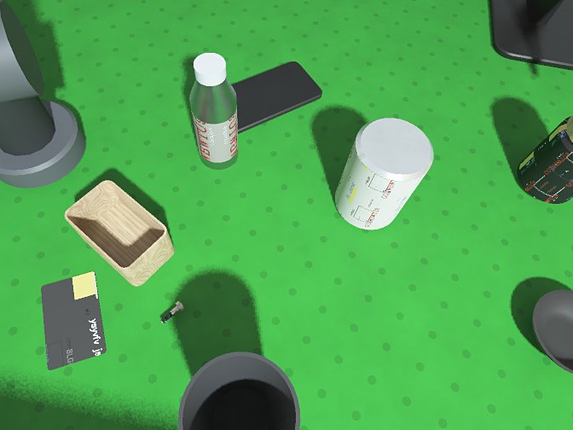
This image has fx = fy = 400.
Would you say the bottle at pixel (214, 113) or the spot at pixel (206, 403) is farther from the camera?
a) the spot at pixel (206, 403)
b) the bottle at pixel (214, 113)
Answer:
b
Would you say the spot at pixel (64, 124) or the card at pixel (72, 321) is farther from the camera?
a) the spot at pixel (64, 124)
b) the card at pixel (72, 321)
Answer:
a
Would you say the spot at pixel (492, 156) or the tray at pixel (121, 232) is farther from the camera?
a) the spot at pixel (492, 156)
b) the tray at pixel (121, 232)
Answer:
a
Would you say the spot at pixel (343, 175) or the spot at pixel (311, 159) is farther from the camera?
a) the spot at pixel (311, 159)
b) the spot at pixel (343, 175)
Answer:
a
